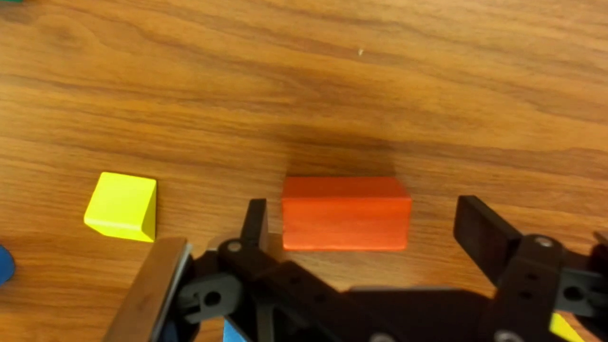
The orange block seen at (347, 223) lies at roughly 0.162 meters from the camera.
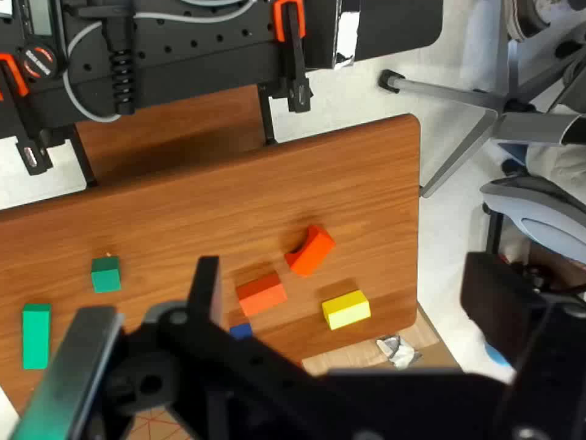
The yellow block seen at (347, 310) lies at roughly 0.645 meters from the camera.
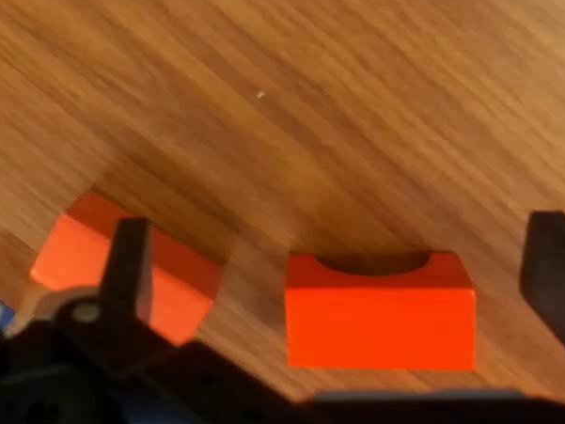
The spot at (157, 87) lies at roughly 0.240 meters from the camera.
